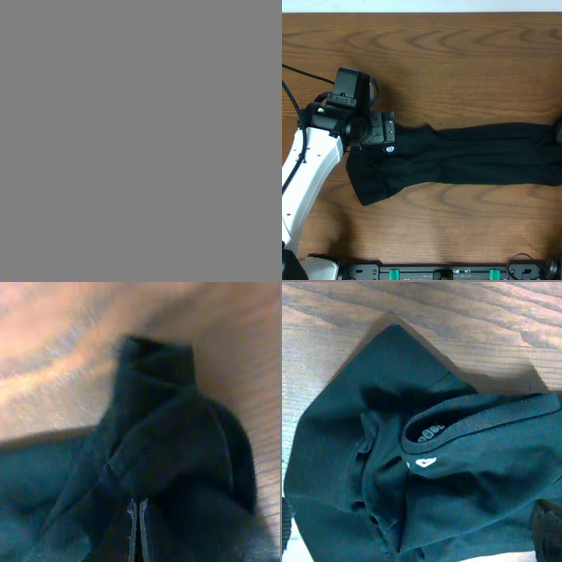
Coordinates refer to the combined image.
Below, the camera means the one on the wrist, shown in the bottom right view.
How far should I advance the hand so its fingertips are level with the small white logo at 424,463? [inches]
3.8
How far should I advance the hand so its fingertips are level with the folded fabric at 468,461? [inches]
4.0
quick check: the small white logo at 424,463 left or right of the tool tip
right
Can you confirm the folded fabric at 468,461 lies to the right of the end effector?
Yes
